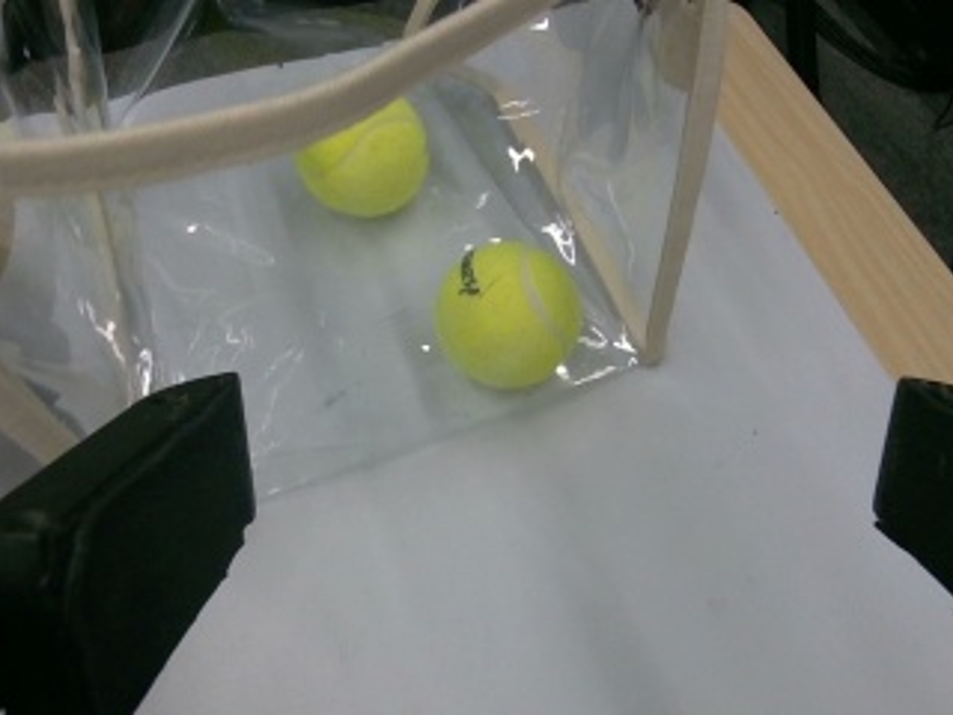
* **the tennis ball at (507, 305) est. width (centimetres):** 6
* **the bag at (120, 257) depth value (centimetres):** 34
* **point-to-point distance the tennis ball at (507, 305)–the bag at (120, 257) (centimetres):** 21
